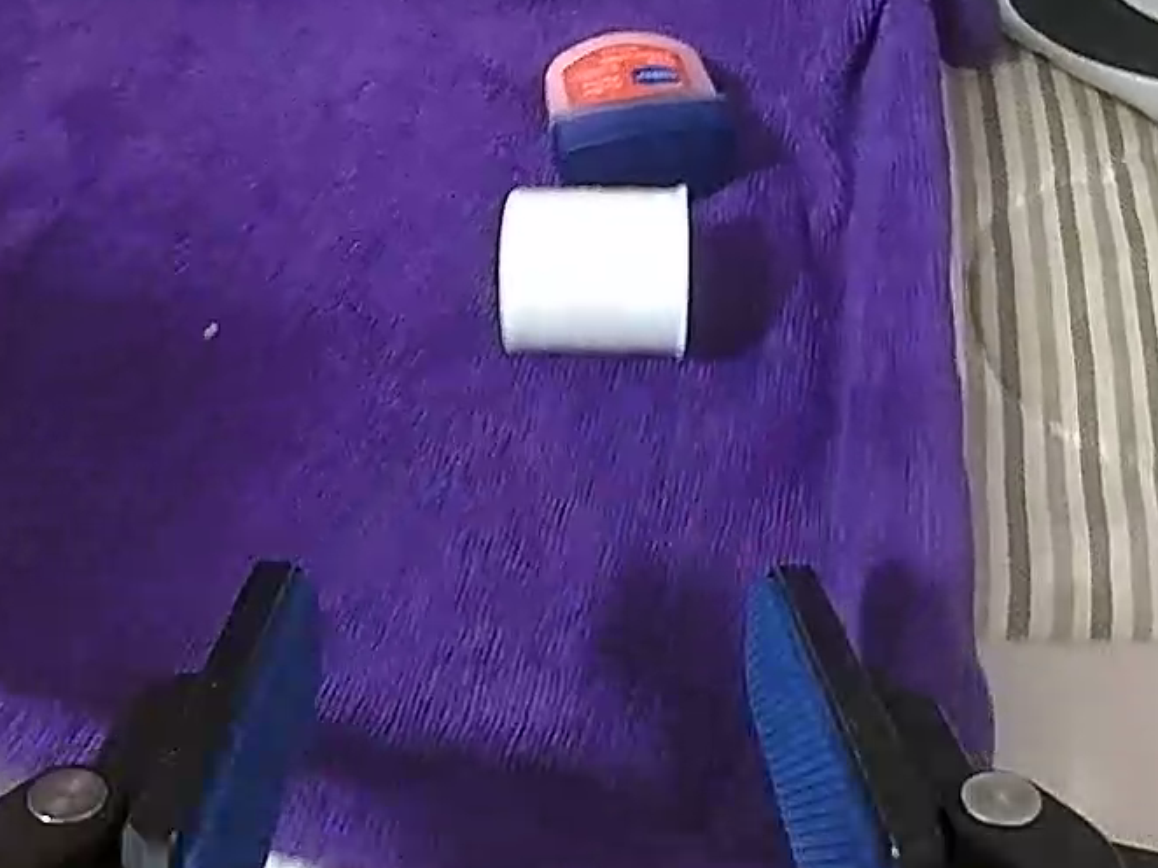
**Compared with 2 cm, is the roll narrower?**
No.

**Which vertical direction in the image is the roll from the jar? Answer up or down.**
down

